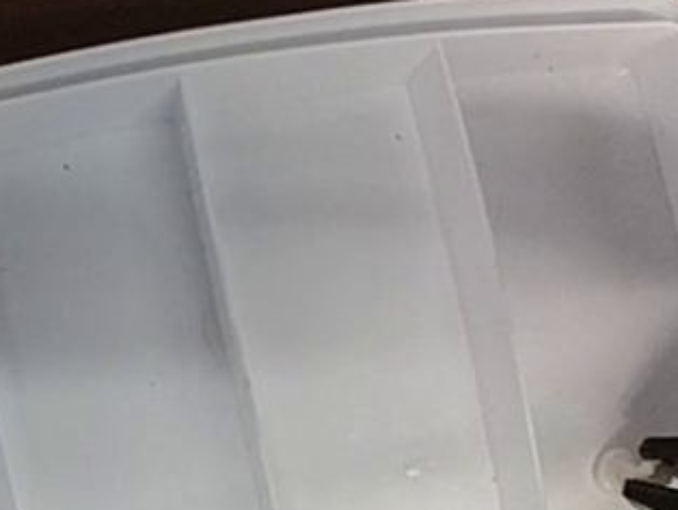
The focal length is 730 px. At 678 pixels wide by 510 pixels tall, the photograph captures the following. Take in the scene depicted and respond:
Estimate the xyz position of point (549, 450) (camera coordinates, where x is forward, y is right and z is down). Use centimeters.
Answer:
(24.3, 7.5, 6.8)

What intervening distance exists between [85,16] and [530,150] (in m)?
0.164

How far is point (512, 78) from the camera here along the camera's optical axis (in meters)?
0.261

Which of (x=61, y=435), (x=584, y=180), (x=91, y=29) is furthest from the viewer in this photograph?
(x=584, y=180)

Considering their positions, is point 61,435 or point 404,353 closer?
point 61,435

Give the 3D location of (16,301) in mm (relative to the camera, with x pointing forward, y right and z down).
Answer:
(210, -100, 13)

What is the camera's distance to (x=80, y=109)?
0.664 feet

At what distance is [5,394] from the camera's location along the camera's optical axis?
205mm

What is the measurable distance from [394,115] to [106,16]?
0.344 feet

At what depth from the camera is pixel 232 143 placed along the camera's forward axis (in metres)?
0.233

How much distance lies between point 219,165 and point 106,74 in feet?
0.171

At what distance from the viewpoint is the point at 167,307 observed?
22.0 cm

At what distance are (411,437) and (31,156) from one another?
154 mm

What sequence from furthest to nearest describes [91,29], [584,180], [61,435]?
[584,180], [91,29], [61,435]

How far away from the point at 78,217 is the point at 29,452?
0.248 feet

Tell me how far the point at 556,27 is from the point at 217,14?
0.115 m

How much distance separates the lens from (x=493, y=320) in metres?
0.229

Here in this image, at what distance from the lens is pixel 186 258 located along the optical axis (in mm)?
224

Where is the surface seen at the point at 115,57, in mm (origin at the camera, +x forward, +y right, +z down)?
(192, -61, -56)

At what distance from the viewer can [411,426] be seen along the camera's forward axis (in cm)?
23.3

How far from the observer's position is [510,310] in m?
0.247

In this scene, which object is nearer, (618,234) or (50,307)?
(50,307)

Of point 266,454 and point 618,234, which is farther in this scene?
point 618,234
